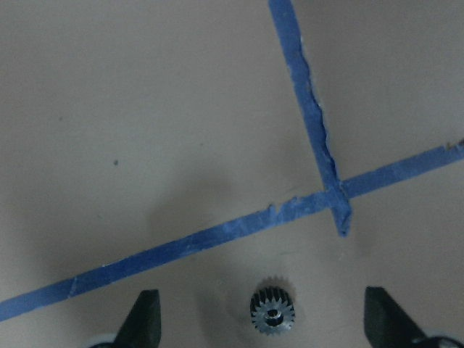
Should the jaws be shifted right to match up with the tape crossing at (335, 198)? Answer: Yes.
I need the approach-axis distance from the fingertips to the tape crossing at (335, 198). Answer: 1.0 cm.
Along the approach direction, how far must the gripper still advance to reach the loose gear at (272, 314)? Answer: 0.8 cm.
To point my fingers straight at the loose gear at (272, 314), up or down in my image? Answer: Down.
